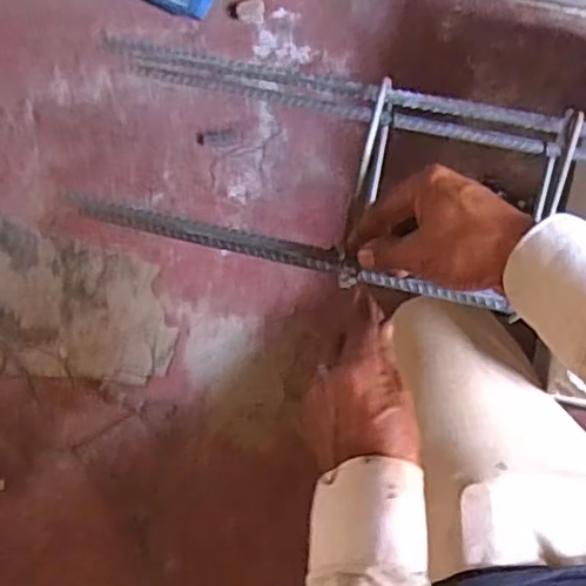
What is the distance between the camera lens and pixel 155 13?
2.834 feet

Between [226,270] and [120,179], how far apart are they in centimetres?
16.4

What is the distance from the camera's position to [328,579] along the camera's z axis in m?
0.423

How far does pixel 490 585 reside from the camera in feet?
1.525

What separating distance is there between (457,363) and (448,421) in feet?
0.213

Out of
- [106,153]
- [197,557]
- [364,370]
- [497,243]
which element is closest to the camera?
[497,243]

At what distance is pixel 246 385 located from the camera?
0.810m

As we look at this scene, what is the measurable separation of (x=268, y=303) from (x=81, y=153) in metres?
0.283

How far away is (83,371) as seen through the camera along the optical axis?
83.7 centimetres

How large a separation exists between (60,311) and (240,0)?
408mm

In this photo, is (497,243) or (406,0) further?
(406,0)

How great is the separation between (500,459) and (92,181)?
0.572 m

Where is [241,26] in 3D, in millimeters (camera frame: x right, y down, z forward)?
(-56, -297, 851)

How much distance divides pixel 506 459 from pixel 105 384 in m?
0.472

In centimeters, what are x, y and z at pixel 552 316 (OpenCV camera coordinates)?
(14.5, 1.3, 39.8)

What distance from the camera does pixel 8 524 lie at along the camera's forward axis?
840 mm

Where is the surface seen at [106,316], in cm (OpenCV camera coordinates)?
(-21.5, 2.9, 84.9)

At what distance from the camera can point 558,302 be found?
0.389 metres

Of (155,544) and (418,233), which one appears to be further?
(155,544)

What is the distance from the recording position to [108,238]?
0.851m

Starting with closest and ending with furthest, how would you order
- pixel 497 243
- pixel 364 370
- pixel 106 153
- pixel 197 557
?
1. pixel 497 243
2. pixel 364 370
3. pixel 197 557
4. pixel 106 153

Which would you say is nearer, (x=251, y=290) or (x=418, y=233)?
(x=418, y=233)

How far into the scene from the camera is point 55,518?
829mm
